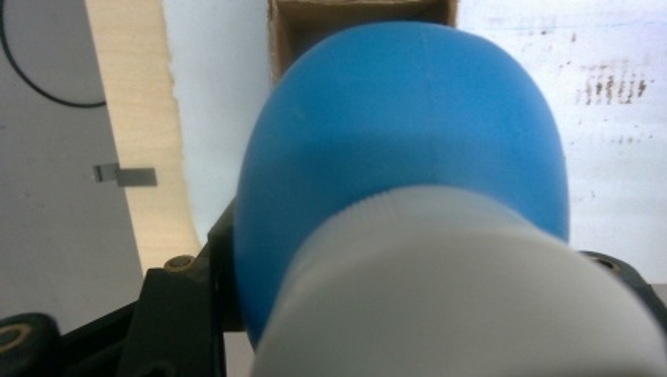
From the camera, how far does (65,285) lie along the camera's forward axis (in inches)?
45.73

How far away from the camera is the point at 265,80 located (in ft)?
1.144

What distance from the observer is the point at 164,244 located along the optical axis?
416 millimetres

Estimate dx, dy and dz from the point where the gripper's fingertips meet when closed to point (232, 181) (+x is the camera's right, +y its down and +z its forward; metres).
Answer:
(-0.124, -0.016, 0.270)

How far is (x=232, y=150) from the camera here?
37.1 cm

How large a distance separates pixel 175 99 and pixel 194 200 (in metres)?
0.113

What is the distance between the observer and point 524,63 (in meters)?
0.343

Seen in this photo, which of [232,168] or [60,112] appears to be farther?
[60,112]

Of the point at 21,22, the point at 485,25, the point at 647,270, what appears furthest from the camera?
the point at 21,22

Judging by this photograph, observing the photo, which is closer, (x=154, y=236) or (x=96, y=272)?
(x=154, y=236)

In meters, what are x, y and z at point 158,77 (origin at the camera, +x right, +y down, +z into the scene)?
(-0.184, -0.116, 0.355)

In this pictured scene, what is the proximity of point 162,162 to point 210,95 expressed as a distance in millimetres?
99

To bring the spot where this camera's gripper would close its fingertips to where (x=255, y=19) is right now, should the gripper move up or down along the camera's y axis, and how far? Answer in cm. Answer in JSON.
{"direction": "up", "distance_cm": 17.3}

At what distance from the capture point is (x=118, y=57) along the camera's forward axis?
0.349m

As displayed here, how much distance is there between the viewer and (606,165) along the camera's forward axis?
0.378m

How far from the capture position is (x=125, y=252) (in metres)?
1.122

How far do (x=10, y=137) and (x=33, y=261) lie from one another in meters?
0.419

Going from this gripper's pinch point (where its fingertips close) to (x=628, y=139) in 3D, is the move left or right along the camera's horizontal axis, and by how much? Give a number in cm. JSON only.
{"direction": "right", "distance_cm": 31.2}

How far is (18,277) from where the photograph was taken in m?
1.151

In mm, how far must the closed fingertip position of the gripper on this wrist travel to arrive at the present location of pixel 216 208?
318

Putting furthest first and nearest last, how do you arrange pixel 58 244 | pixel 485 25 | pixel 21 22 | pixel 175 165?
pixel 58 244, pixel 21 22, pixel 175 165, pixel 485 25

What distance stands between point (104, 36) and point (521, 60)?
422mm

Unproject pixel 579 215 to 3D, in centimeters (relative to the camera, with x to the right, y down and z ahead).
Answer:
(28.7, 3.2, 39.5)

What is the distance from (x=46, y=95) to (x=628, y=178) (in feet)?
4.344

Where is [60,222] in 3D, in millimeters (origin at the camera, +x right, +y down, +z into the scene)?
(-881, 108, 1091)

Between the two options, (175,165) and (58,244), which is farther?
(58,244)

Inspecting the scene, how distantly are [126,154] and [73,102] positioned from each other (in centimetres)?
81.9
